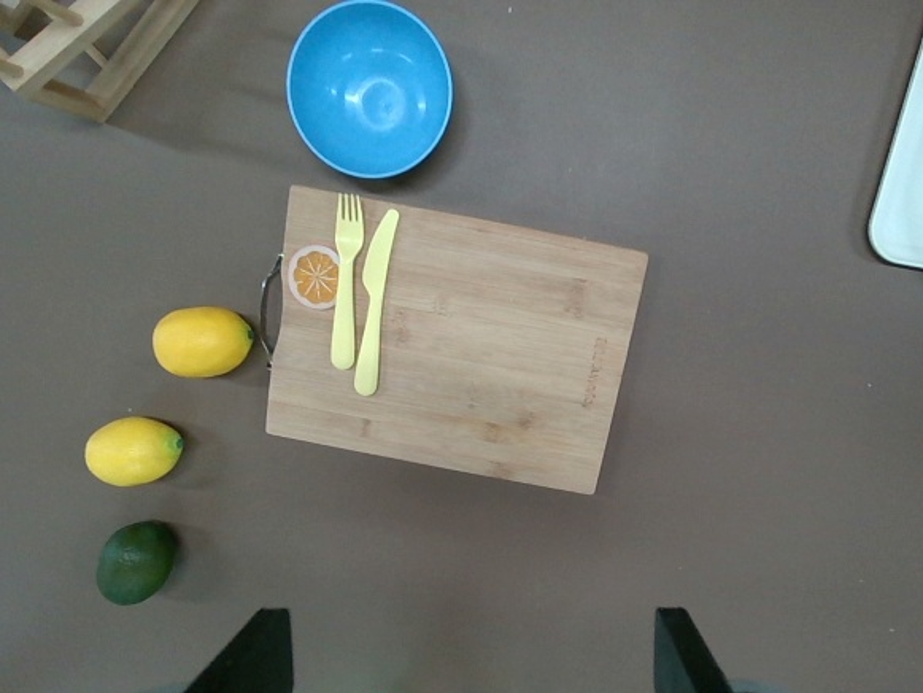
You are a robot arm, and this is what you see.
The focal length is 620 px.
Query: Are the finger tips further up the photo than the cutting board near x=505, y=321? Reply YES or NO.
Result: NO
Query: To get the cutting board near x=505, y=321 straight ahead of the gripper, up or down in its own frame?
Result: up
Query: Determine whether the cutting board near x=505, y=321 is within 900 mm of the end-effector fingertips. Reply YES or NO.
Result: YES
